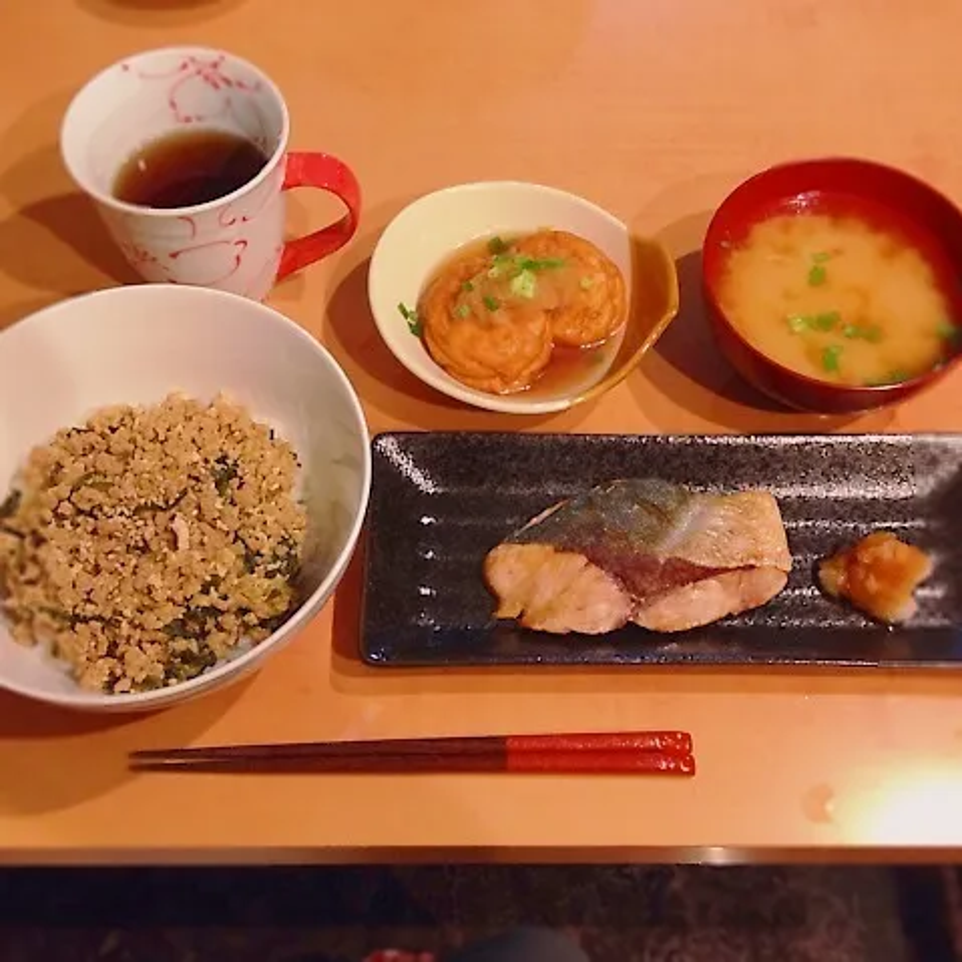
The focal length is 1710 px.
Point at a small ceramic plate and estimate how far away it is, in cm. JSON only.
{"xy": [513, 217], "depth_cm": 76.6}
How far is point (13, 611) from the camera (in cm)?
64.5
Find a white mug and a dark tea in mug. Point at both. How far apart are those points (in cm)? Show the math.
White mug: pixel (225, 219), depth ≈ 67.5 cm
Dark tea in mug: pixel (187, 169), depth ≈ 72.0 cm
Difference across the image ≈ 3.6 cm
Depth difference = 72.0 − 67.5 = 4.5 cm
Total distance = √(difference across the image² + depth difference²) = √(3.6² + 4.5²) = 5.8 cm
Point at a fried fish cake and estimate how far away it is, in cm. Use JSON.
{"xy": [483, 332], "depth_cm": 71.8}
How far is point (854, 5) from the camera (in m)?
0.864
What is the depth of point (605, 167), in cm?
80.0
